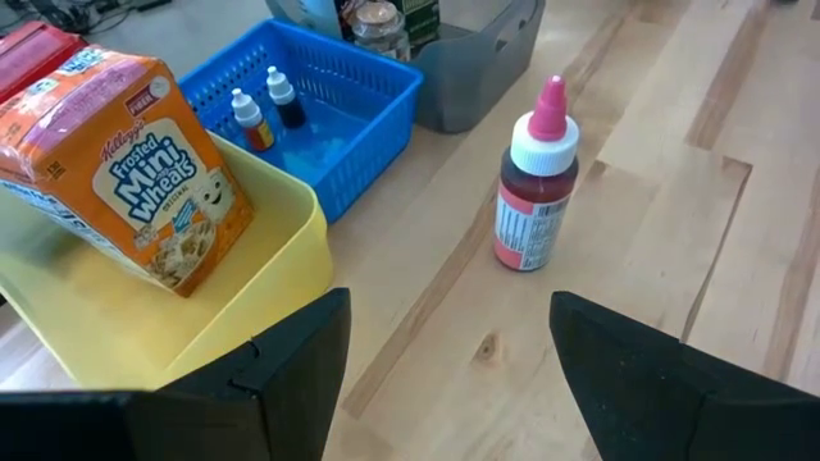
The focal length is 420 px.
Centering the claw on the pink-capped bottle means moving it 4.3 cm to the right and 2.3 cm up.
The straight-line distance between the gripper tips and the orange cereal box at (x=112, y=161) is 17.1 cm.
To point right at the blue tray at (x=356, y=87), I need to shift 5.3 cm to the left and 5.3 cm up.
The forward distance from the fingertips along the gripper's axis to the blue tray at (x=356, y=87) is 22.8 cm.
Right now, the yellow tray at (x=130, y=334) is 23.2 cm from the gripper tips.
Counting only the direction the gripper points, the pink-capped bottle is ahead of the jaw tips by 7.7 cm.
